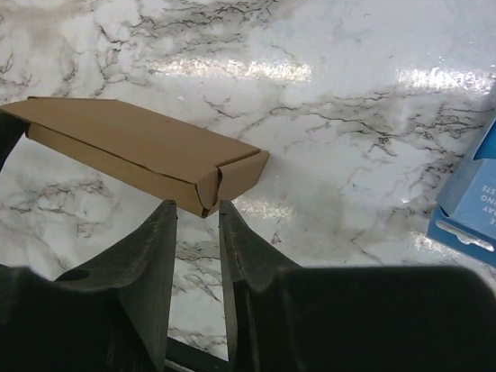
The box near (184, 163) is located 27 millimetres from the end effector's fingertips.
